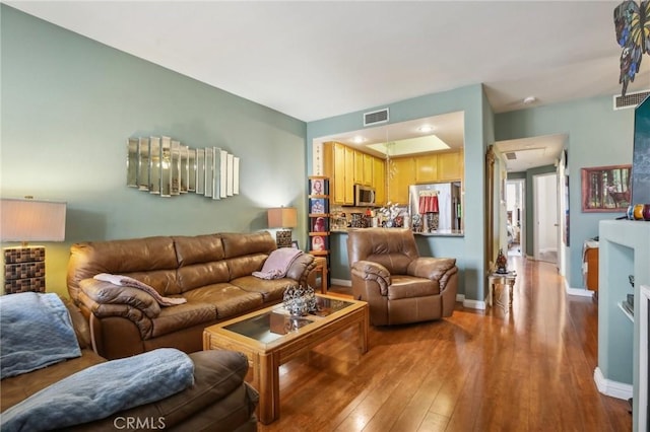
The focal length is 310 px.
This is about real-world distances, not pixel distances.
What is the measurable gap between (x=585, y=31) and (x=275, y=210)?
12.4ft

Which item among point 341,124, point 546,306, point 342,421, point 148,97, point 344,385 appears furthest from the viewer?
point 341,124

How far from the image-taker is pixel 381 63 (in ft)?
10.7

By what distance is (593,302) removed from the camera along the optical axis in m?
4.05

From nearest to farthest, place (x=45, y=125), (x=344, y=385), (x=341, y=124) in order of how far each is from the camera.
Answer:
(x=344, y=385) < (x=45, y=125) < (x=341, y=124)

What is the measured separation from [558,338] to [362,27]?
336 cm

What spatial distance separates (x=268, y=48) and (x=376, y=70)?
121 cm

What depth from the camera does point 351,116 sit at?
4824 millimetres

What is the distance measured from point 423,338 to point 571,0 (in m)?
3.02

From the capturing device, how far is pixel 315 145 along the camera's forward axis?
532 cm

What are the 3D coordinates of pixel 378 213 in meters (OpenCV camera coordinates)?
(0.98, -0.05, 5.67)

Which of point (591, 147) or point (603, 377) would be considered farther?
point (591, 147)

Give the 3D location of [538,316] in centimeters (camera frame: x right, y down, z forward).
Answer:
(243, 115, 350)

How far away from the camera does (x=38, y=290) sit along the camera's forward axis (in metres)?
2.25

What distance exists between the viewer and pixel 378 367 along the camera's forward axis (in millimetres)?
2350

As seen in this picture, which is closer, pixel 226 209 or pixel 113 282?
pixel 113 282

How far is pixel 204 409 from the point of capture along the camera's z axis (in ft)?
3.15

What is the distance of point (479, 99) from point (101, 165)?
13.8 ft

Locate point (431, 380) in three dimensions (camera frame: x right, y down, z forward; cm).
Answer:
(75, 116, 216)

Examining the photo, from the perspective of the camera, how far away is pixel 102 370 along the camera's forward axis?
924 millimetres

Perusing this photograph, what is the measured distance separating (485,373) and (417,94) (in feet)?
11.0

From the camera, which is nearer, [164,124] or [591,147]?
[164,124]

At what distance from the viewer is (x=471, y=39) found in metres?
2.82
